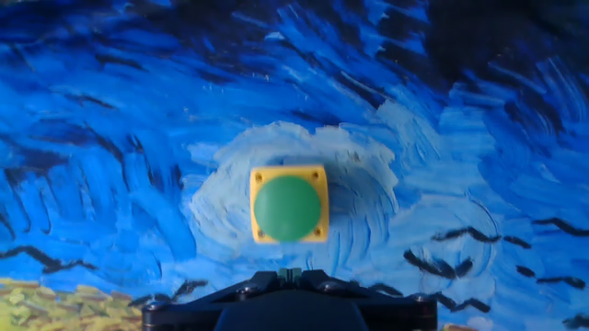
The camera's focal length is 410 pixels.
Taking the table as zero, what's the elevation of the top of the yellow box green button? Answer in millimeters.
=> about 85 mm
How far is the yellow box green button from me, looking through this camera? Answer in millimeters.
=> about 347 mm
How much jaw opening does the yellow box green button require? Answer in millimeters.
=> about 56 mm
